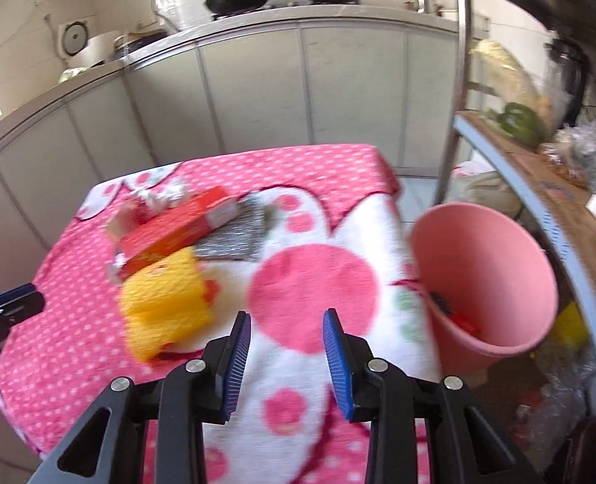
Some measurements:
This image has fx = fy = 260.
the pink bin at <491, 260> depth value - 0.328 m.
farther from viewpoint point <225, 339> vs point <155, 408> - Point <225, 339>.
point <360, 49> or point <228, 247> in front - Point <228, 247>.
